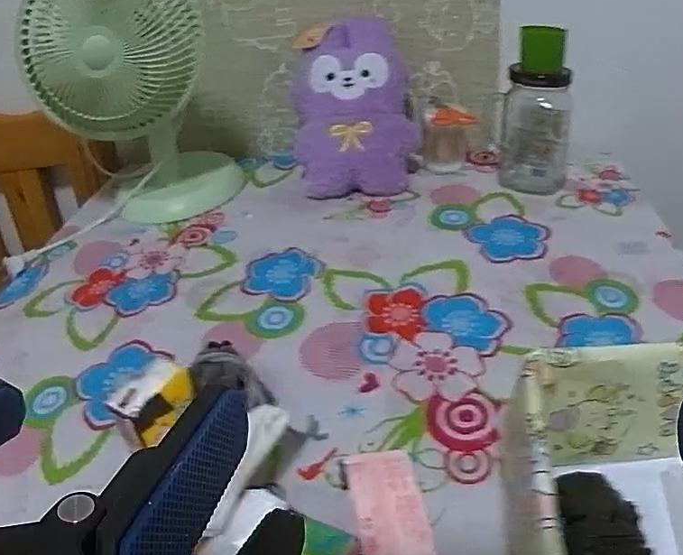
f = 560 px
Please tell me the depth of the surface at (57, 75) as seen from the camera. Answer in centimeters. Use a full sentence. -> Along the camera's viewing axis, the surface at (57, 75) is 49.7 cm out.
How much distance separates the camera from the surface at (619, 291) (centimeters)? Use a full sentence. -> The surface at (619, 291) appears at a camera distance of 44.1 cm.
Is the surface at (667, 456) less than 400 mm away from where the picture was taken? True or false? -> true
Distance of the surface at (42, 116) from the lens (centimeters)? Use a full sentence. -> From the lens, the surface at (42, 116) is about 72.8 cm away.
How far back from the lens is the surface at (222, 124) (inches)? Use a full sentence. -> The distance from the camera to the surface at (222, 124) is 29.7 in.
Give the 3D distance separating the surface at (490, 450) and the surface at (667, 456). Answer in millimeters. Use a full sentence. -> A string stretched from the surface at (490, 450) to the surface at (667, 456) would measure 110 mm.
